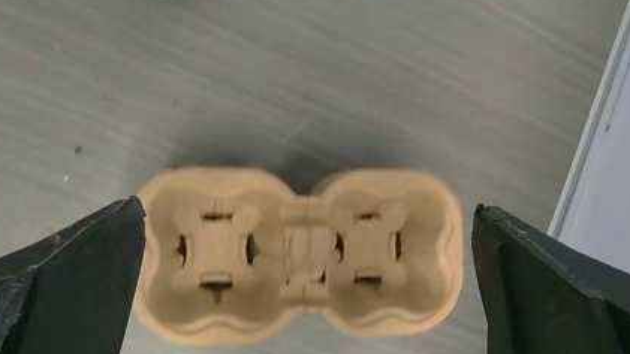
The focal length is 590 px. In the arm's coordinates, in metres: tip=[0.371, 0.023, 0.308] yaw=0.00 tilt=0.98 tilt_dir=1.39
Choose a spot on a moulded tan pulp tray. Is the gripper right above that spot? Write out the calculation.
Moulded tan pulp tray: pixel (243, 251)
Going straight down, the gripper lands at: (219, 201)
Error right in the image ≈ 0.019 m
Error up in the image ≈ -0.034 m
Image right, in the arm's axes = (cos(yaw), sin(yaw)) = (cos(0.00), sin(0.00)) = (1.000, 0.000)
Image up, in the arm's axes = (-sin(yaw), cos(yaw)) = (0.000, 1.000)
Move = error right · image right + error up · image up = 0.019 · (1.000, 0.000) + (-0.034) · (0.000, 1.000) = (0.019, -0.034) m
New position = tip + move = (0.371, 0.023) + (0.019, -0.034) = (0.390, -0.011) m
Distance to move = √(0.019² + (-0.034)²) = 0.039 m
Lined up (within 0.02 m)? 0.039 ≥ 0.02, so no
